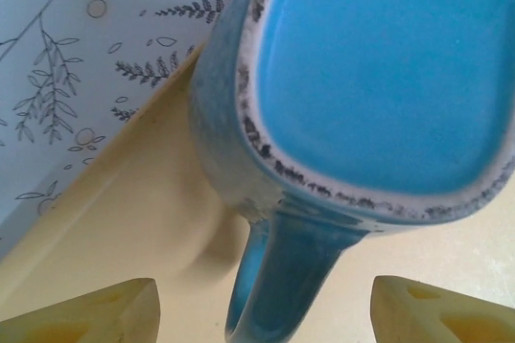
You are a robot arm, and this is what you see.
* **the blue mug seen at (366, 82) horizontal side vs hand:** right
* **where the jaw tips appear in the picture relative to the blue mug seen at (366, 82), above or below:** below
